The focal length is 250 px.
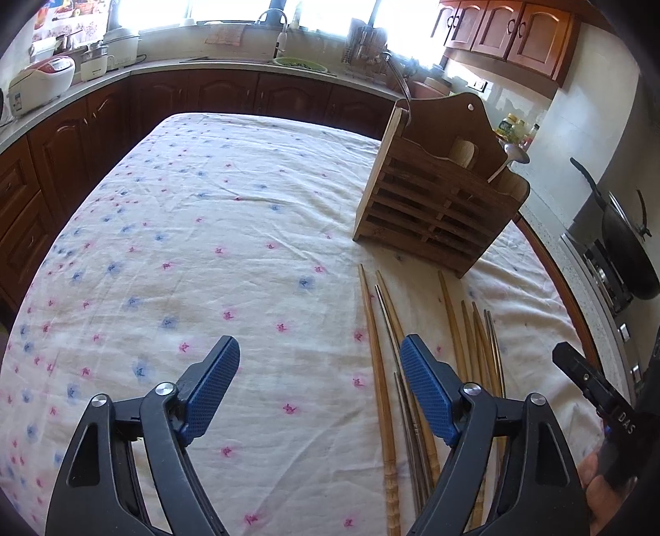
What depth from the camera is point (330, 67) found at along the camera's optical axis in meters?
1.227

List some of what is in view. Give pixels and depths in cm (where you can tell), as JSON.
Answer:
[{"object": "wooden utensil holder", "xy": [437, 198], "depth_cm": 20.4}, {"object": "stove", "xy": [606, 276]}, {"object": "floral tablecloth", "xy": [231, 230], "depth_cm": 22.1}, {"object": "sink tap", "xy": [280, 38]}, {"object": "metal spoon", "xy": [509, 158], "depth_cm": 20.0}, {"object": "wooden spatula", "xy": [461, 150], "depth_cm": 18.8}]

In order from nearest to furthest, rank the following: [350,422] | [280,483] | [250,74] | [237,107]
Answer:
[280,483], [350,422], [250,74], [237,107]

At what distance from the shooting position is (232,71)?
853 mm

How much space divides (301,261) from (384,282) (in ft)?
0.255

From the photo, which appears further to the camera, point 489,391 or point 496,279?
point 496,279

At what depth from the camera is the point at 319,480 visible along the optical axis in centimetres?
11.2

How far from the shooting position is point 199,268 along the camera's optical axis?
0.611 feet

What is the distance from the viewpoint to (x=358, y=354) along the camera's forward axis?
0.174 metres

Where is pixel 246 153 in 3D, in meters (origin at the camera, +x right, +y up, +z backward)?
(-0.100, 0.166, -0.325)

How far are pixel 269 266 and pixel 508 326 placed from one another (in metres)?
0.274

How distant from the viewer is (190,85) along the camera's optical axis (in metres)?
0.861

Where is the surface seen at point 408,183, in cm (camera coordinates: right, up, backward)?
(7.9, 7.6, -20.2)

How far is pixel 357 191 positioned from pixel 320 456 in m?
0.298

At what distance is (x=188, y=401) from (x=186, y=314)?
107mm

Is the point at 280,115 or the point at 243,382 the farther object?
the point at 280,115

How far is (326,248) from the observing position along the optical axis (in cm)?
23.6

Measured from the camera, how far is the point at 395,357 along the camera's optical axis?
0.588ft
